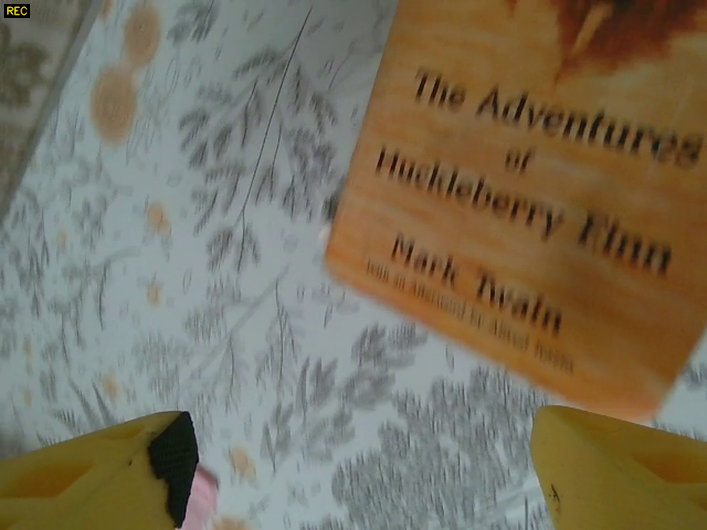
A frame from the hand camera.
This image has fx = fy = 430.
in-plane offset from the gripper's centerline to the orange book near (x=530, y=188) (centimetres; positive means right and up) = (4.3, 4.3)
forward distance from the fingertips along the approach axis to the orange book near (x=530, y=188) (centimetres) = 3.7
